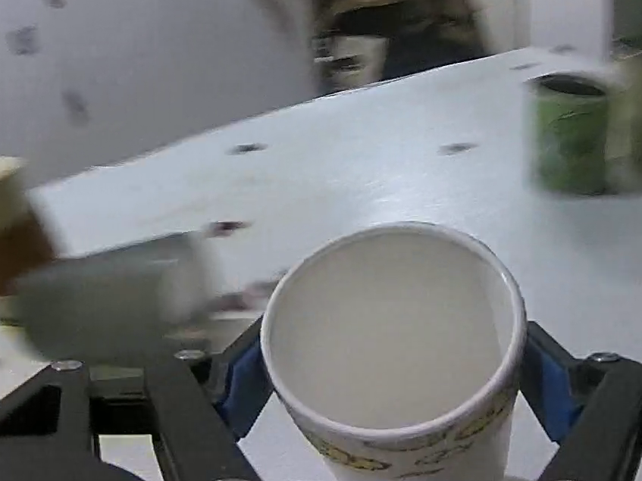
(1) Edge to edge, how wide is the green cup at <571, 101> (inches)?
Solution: 2.3 inches
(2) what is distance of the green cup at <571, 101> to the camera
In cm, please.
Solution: 40.6 centimeters
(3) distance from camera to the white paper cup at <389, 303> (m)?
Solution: 0.136 meters
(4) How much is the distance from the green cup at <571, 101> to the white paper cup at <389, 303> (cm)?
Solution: 31.5 centimeters
